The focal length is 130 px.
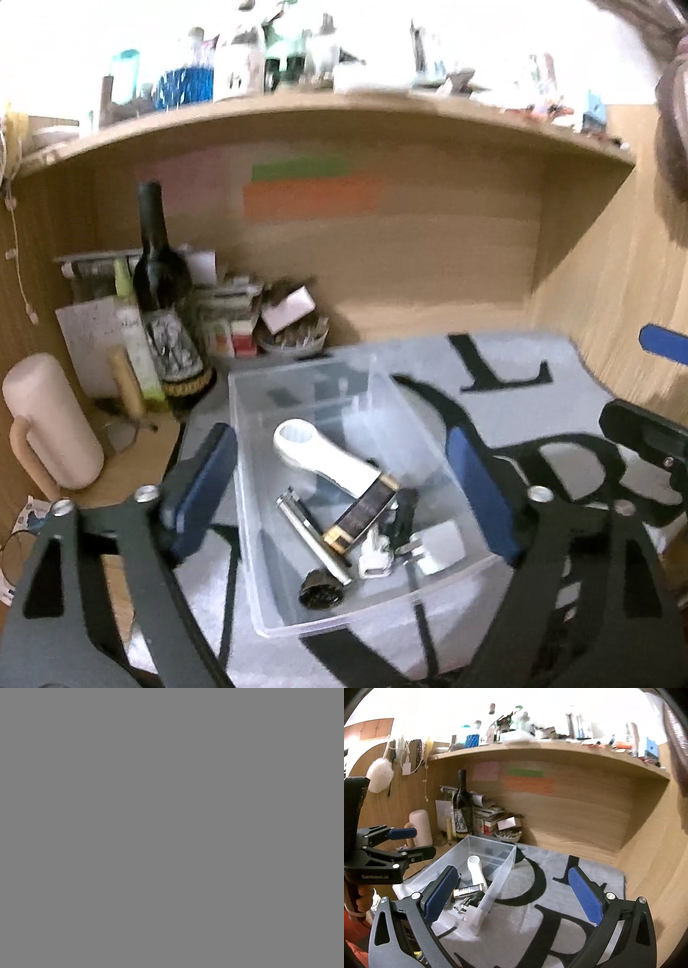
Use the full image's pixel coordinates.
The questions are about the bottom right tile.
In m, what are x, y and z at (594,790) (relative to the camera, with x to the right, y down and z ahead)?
(0.288, -0.143, 0.386)

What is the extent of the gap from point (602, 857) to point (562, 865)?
20.4 centimetres

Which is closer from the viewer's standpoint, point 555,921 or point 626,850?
point 555,921

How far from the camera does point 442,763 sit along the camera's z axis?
1.587ft

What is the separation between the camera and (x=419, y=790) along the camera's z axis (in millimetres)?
425

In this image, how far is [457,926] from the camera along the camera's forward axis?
8.03 inches

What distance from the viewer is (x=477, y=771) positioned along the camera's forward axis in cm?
56.8

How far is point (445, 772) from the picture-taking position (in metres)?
0.52

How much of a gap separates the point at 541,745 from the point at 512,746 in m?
0.07

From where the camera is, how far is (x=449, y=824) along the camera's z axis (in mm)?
515

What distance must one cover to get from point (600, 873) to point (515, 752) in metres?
0.45

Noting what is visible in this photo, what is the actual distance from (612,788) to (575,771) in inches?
5.86

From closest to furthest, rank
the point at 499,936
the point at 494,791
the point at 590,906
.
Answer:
the point at 590,906, the point at 499,936, the point at 494,791

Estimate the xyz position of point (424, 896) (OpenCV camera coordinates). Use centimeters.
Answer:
(-5.4, 4.1, 6.1)

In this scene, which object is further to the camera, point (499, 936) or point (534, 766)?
point (534, 766)

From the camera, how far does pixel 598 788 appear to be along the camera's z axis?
37.7 cm

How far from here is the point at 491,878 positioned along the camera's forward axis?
13.84 inches
